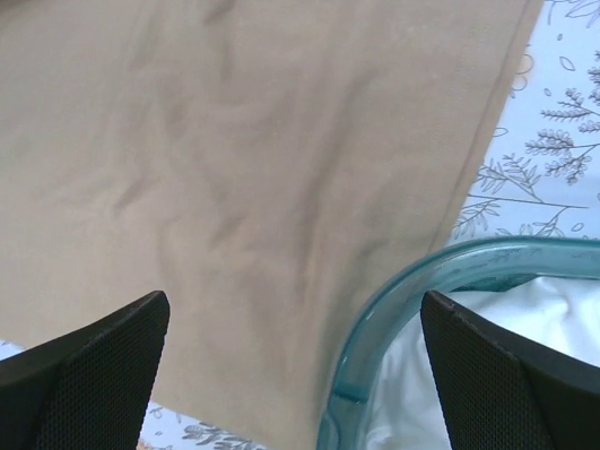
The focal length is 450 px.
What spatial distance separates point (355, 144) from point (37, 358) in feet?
0.682

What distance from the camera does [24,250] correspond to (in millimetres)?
292

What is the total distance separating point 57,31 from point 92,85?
40mm

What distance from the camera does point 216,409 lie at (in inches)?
11.11

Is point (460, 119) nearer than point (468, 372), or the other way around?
point (468, 372)

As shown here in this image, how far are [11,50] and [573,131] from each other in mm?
343

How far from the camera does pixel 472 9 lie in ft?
0.819

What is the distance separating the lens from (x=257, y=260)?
27.3 cm

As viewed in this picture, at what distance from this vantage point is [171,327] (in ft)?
0.927

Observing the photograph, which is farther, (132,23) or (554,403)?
(132,23)

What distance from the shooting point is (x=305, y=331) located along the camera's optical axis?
27.2 centimetres

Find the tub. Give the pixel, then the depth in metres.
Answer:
(568, 320), 0.212 metres

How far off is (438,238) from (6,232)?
27.9cm

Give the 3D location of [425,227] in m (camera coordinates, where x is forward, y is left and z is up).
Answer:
(0.260, -0.073, -0.002)

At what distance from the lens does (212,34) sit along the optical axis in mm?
268

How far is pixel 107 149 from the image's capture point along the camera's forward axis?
0.919 ft

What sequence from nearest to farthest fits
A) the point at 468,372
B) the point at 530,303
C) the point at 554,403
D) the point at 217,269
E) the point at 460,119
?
the point at 554,403 < the point at 468,372 < the point at 530,303 < the point at 460,119 < the point at 217,269

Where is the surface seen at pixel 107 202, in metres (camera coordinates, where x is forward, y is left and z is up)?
(0.282, 0.123, 0.014)
